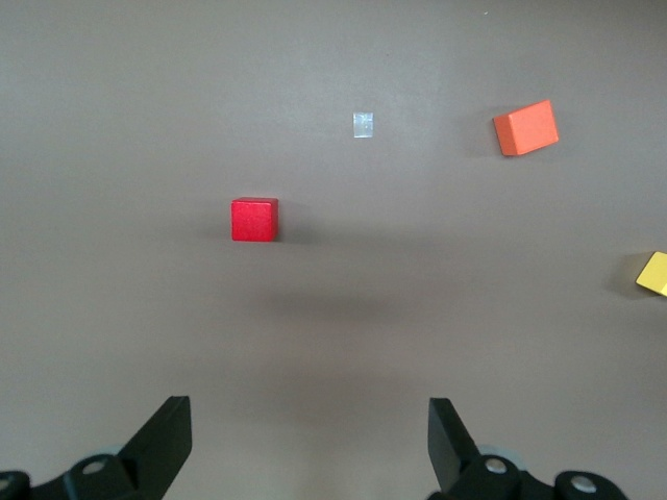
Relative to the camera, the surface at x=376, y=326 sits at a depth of 57.6 cm.
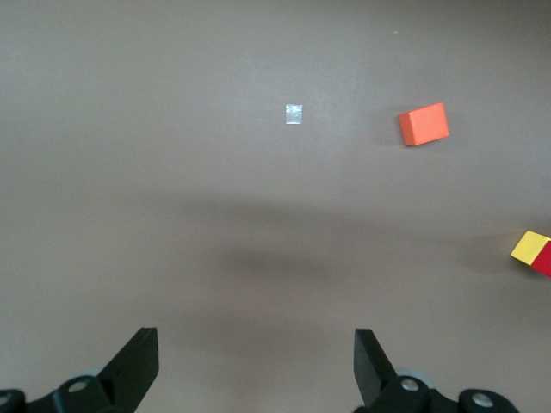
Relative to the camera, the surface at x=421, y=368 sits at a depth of 60.7 cm.
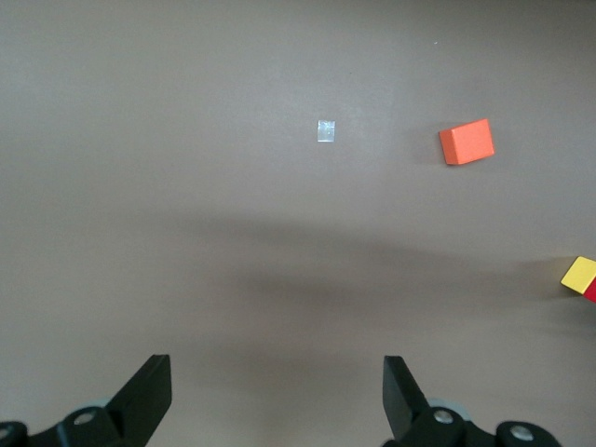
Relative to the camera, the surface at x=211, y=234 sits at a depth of 56.4 cm.
